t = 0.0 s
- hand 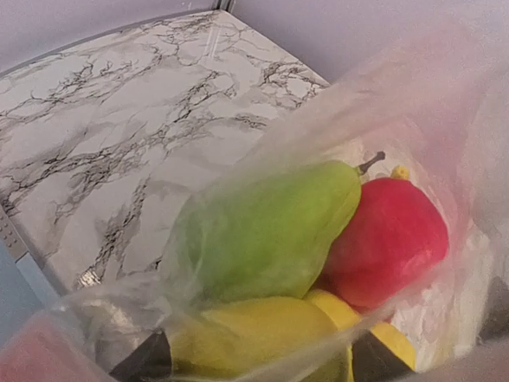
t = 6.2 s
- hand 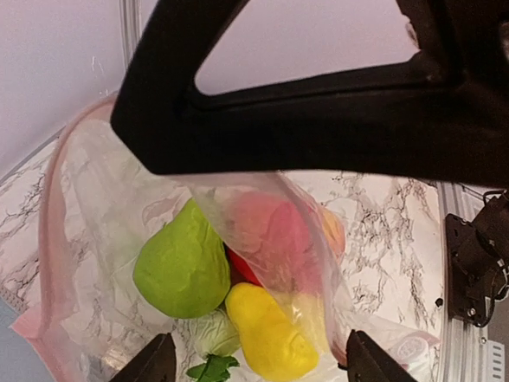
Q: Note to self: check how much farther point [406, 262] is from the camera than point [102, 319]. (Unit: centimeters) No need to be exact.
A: 10 cm.
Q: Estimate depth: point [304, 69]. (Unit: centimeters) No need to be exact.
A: 50 cm.
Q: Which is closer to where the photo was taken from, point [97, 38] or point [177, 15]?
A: Point [177, 15].
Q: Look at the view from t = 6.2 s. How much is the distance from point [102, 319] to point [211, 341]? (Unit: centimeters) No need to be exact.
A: 13 cm.
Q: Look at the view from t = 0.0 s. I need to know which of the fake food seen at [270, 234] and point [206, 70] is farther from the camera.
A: Point [206, 70].
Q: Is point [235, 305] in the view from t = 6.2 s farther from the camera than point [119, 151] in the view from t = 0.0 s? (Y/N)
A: N.
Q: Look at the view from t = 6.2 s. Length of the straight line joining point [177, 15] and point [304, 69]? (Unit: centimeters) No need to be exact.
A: 52 cm.
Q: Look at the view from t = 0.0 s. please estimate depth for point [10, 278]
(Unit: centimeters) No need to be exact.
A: 17 cm.
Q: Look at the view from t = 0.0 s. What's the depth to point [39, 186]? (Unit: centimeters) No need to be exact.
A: 23 cm.
